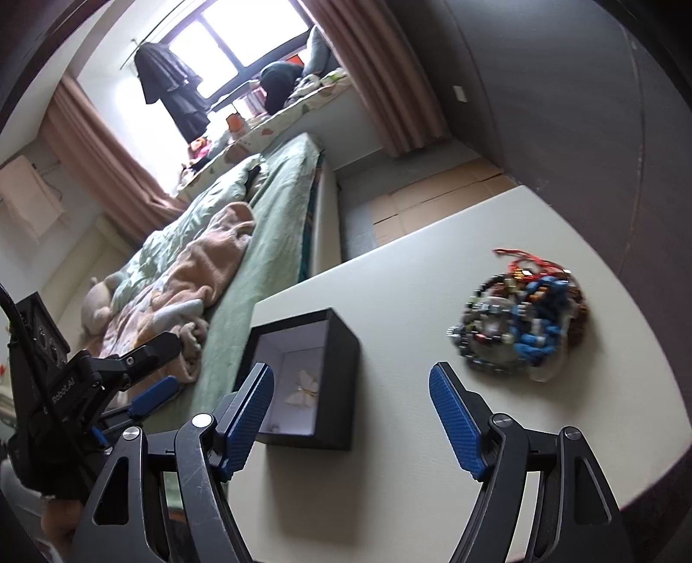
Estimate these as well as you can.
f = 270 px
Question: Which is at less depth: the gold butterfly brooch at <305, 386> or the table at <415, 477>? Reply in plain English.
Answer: Looking at the gold butterfly brooch at <305, 386> and the table at <415, 477>, what sits nearer the lens is the table.

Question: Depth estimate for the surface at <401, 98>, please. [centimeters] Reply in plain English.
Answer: The estimated depth of the surface at <401, 98> from the camera is 115 cm.

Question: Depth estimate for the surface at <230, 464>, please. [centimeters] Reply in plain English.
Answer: The depth at the surface at <230, 464> is 6 cm.

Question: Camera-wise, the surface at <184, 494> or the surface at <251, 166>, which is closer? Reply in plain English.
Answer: When the surface at <184, 494> and the surface at <251, 166> are compared by distance to the camera, the closer is the surface at <184, 494>.

